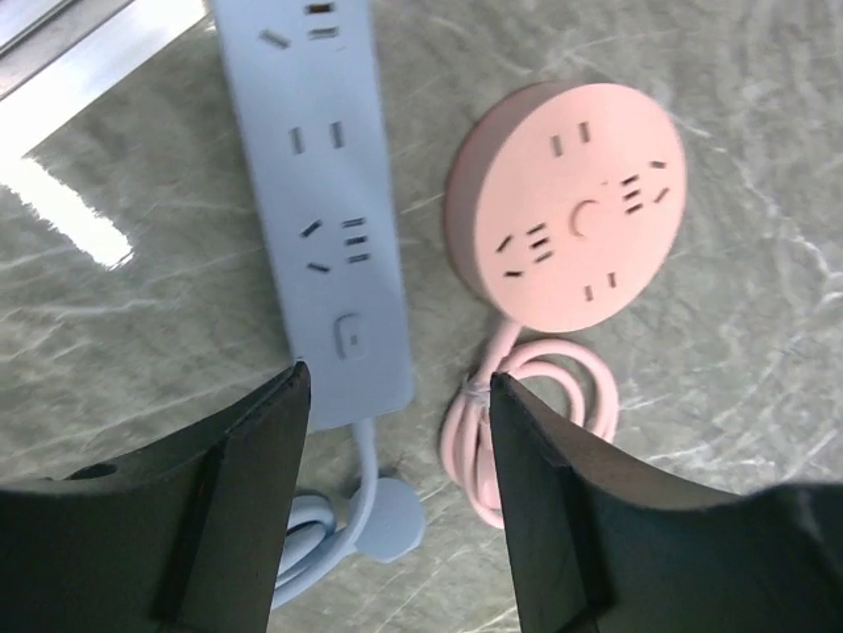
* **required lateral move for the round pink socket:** right
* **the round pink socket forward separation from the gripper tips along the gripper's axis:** 8.4 cm
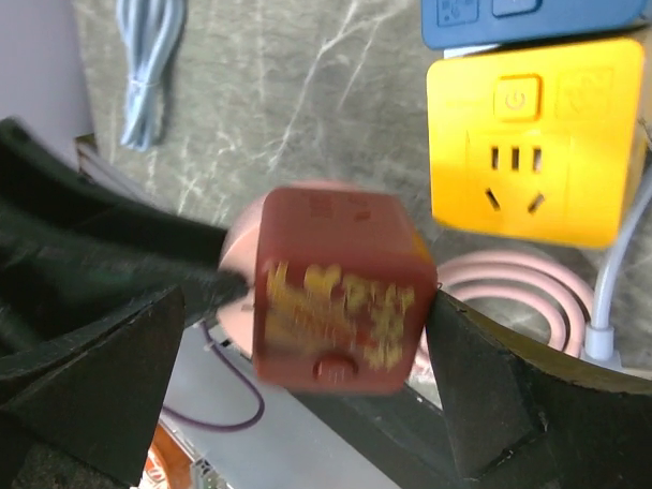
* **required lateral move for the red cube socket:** right
